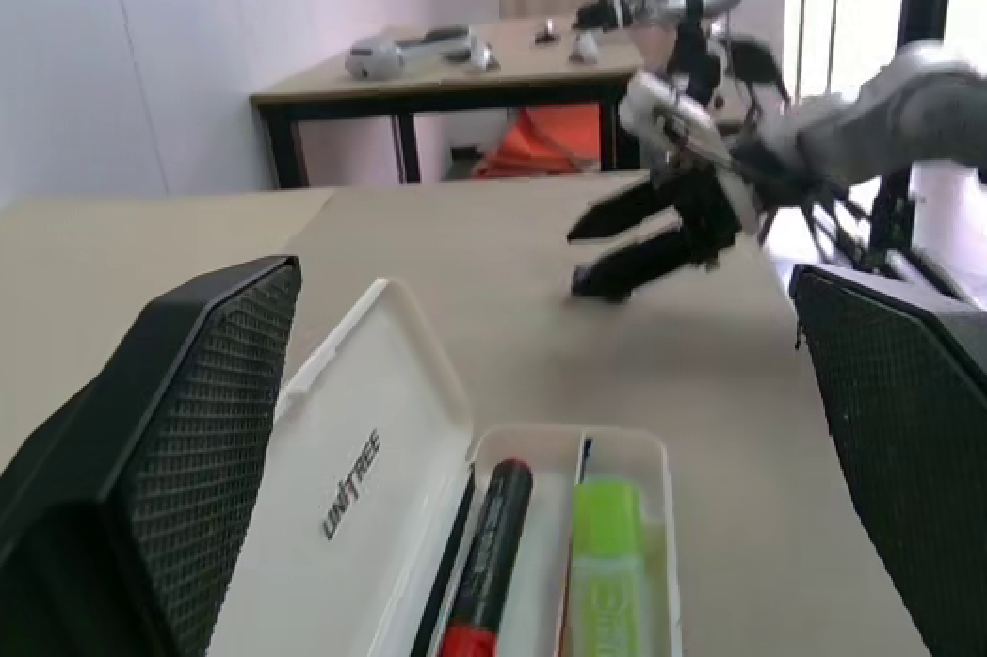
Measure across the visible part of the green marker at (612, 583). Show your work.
Actual span: about 2.5 cm
Edges: (572, 585), (645, 582)
Span in pixels = sqrt((645 - 572)^2 + (585 - 582)^2) = 73 px
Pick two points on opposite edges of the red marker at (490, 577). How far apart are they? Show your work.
Actual span: about 1.7 cm
Edges: (464, 570), (509, 582)
Span in pixels = sqrt((509 - 464)^2 + (582 - 570)^2) = 47 px
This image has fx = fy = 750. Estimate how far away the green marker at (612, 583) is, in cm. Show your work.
Depth = focal length * actual span / span in pixels = 750 * 2.5 / 73 = 25.7 cm
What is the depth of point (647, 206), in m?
0.484
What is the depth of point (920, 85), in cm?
39.2
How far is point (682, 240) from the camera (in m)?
0.463
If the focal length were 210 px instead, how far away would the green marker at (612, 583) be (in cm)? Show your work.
Depth = focal length * actual span / span in pixels = 210 * 2.5 / 73 = 7.2 cm
